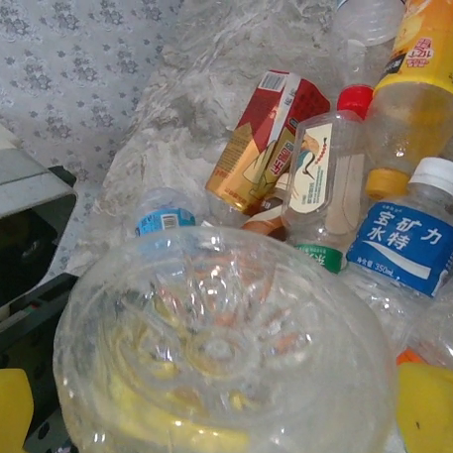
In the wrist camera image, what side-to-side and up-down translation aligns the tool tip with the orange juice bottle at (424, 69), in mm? Right by 155 mm and up by 64 mm.
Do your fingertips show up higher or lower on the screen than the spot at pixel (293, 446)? Higher.
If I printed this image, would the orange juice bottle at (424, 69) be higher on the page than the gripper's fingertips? Yes.
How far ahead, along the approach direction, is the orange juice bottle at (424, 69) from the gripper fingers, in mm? About 228 mm.
